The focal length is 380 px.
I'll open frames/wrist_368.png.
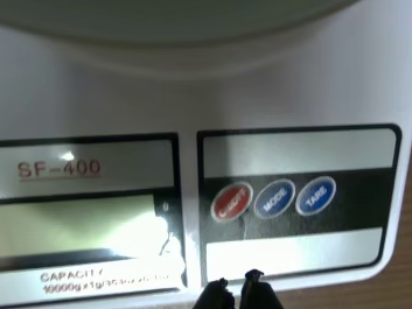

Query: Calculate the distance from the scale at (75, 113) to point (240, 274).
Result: roughly 7.5 cm
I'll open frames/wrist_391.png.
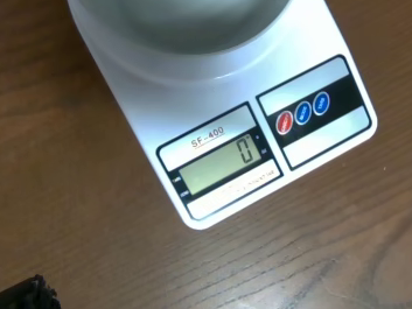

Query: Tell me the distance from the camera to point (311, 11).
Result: roughly 25.0 cm
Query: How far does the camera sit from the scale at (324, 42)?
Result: roughly 25.0 cm
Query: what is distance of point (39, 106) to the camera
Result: roughly 26.2 cm
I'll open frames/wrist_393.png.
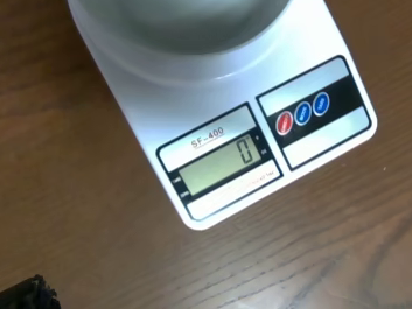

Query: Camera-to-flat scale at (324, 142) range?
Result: roughly 25.3 cm
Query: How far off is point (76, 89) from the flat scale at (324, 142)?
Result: roughly 17.1 cm
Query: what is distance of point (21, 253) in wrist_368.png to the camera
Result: roughly 11.9 cm
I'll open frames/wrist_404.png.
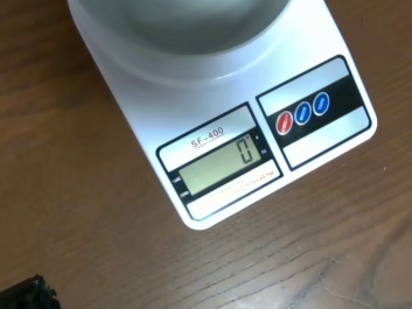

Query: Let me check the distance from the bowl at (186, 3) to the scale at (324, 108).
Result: roughly 11.1 cm
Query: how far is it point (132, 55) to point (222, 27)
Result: roughly 5.6 cm
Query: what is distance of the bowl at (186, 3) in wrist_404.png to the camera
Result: roughly 23.0 cm
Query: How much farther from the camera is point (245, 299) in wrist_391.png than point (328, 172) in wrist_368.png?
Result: 13.9 cm
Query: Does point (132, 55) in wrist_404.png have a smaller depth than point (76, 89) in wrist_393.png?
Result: yes
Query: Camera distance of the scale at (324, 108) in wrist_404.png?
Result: roughly 25.2 cm
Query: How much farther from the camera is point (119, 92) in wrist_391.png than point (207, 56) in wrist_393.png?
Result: 6.0 cm
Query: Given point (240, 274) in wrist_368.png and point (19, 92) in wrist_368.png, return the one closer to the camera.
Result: point (19, 92) in wrist_368.png
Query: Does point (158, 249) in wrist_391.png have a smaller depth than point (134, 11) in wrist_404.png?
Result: no
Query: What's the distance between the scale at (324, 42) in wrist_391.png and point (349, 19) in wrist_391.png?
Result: roughly 4.4 cm
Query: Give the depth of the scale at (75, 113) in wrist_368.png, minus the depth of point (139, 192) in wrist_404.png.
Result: -15.3 cm
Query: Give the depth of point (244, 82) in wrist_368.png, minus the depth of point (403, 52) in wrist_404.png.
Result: -16.4 cm
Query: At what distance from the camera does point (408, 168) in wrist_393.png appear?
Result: roughly 27.2 cm
